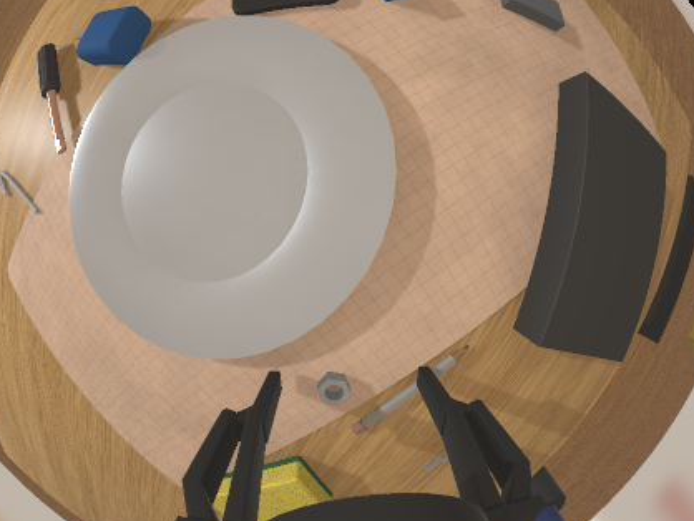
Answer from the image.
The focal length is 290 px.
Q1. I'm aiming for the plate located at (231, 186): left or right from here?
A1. left

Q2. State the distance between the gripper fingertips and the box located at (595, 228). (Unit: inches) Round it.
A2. 8 in

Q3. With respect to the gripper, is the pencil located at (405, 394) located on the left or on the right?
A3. right

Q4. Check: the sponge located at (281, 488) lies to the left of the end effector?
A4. yes

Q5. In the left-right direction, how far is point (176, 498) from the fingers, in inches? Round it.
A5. 7 in to the left

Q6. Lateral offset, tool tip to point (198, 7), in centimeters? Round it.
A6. 10 cm to the left

